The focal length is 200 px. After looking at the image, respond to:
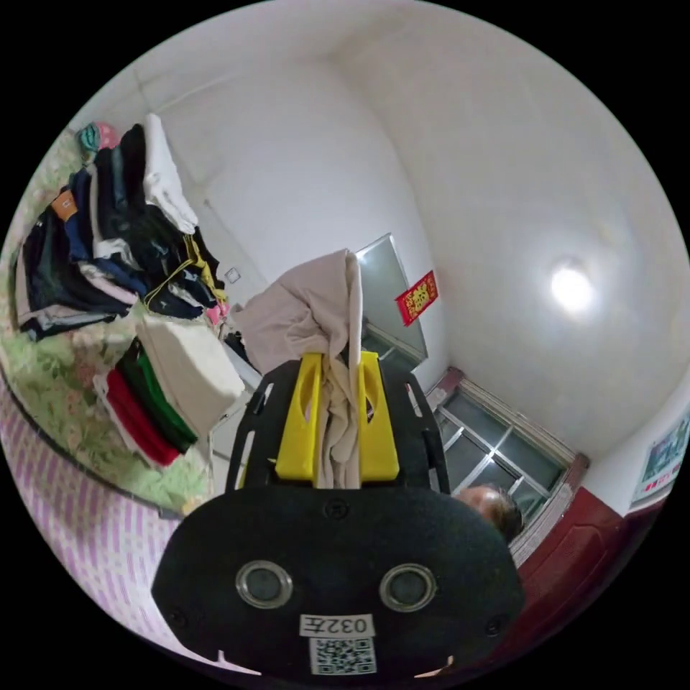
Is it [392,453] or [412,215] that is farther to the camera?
[412,215]

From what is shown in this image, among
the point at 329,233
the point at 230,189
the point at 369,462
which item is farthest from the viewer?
the point at 329,233

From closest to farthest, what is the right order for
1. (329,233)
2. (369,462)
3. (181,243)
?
(369,462) < (181,243) < (329,233)

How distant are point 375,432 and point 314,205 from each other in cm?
209.1

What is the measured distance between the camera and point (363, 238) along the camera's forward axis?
1952 mm

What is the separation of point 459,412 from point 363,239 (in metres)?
3.57

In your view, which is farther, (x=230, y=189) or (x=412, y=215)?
(x=412, y=215)

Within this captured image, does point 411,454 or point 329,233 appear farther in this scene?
point 329,233

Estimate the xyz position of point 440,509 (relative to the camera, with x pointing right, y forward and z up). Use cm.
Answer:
(2.7, 4.4, -4.5)

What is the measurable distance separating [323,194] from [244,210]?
744 mm

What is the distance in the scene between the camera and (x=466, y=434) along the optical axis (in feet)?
10.80

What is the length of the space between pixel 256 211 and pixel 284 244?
40.2cm

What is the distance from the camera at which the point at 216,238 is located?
133.4cm

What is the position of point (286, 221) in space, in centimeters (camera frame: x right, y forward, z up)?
(-55.7, 155.4, 117.7)

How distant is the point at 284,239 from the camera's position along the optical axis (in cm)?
162.1

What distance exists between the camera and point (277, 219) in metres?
1.51

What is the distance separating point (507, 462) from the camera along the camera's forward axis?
2639 mm

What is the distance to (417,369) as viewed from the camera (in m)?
3.33

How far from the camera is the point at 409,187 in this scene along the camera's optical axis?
73.12 inches

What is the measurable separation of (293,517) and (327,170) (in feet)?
7.44

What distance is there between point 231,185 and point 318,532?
2079 mm

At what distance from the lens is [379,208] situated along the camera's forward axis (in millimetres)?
1853

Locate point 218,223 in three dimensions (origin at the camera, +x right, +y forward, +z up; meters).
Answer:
(-1.093, 1.284, 1.085)
